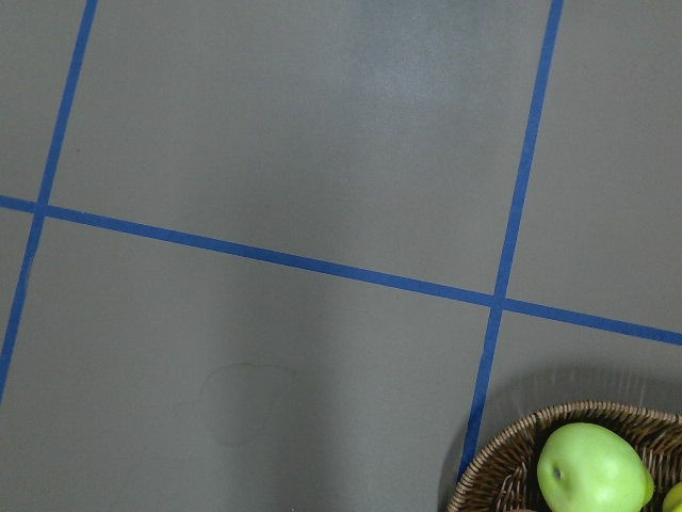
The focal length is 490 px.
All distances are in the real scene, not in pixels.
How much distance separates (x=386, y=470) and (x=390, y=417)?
4.4 cm

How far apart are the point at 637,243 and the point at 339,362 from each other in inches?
10.49

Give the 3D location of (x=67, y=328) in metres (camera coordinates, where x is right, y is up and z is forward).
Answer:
(-0.235, -0.063, 0.421)

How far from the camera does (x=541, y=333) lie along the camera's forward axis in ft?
1.335

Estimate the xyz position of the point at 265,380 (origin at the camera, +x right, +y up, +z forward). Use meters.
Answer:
(-0.063, -0.106, 0.413)

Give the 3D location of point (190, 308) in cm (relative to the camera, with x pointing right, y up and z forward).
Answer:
(-12.8, -4.6, 41.8)

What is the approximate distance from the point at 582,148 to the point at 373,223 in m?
0.186

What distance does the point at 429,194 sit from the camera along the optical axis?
414mm

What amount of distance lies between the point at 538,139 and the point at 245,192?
0.252 m

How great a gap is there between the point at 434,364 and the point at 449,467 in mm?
86

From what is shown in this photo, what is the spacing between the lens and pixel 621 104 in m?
0.412

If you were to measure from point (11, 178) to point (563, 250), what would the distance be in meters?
0.478

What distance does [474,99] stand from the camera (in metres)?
0.417

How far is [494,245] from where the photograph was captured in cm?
41.1

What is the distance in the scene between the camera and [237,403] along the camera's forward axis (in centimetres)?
41.3

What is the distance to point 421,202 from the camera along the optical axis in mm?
414

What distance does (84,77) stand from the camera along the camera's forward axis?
0.430m

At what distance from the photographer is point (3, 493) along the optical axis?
1.367 ft
